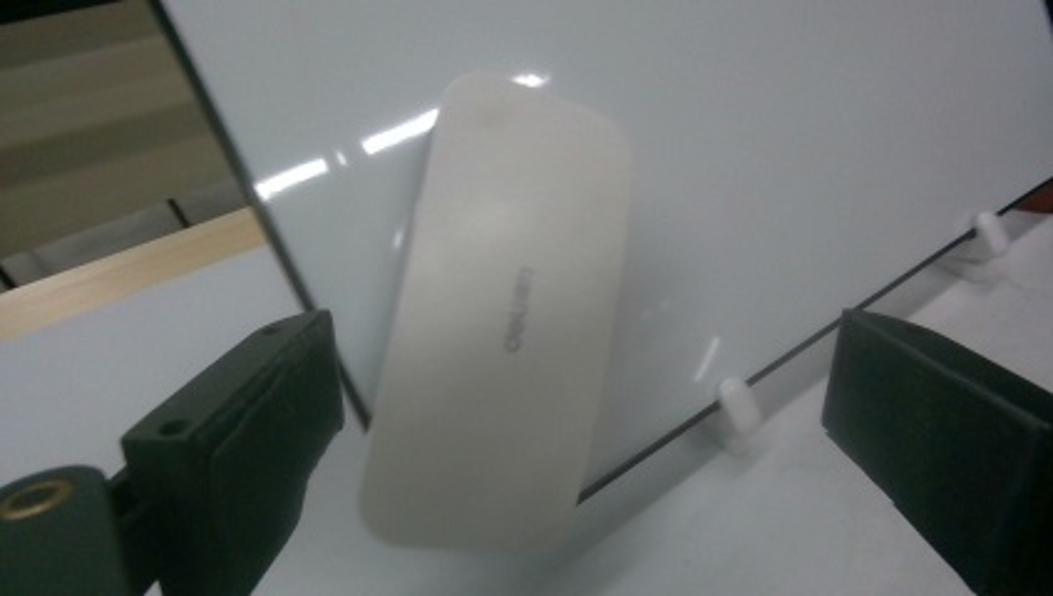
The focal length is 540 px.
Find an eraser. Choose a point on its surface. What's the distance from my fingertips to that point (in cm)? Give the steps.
Where the fingertips would meet: at (572, 334), depth: about 11.4 cm
Eraser: at (502, 324), depth: about 14.8 cm
Ahead = object depth - fingertip depth = 14.8 - 11.4 = 3.4 cm
Right of the fingertips: about -1.6 cm
Down from the fingertips: about 0.0 cm
Distance = sqrt(ahead^2 + right^2 + down^2) = sqrt(3.4^2 + (-1.6)^2 + 0.0^2) = 3.8 cm
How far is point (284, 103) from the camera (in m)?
0.15
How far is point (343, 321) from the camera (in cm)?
15.5
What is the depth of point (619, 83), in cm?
18.9
